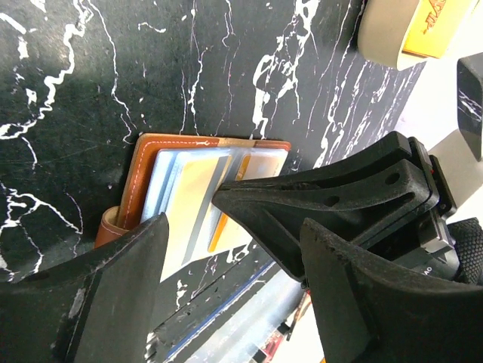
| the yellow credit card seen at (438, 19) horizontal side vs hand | right |
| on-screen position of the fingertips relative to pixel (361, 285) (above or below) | above |
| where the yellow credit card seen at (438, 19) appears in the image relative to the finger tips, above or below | above |
